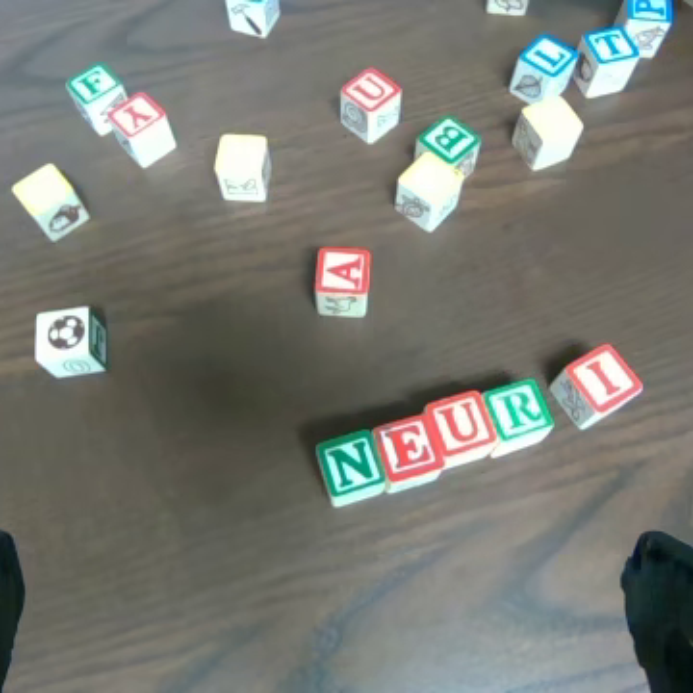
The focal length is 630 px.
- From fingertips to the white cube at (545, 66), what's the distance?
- I estimate 41.5 cm.
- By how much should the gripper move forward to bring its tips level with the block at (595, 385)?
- Around 21.2 cm forward.
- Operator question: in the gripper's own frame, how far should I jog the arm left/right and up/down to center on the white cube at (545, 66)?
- Move 15.2 cm right and 5.8 cm up.
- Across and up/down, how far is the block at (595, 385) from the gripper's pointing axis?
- Move 14.5 cm right and 8.9 cm down.
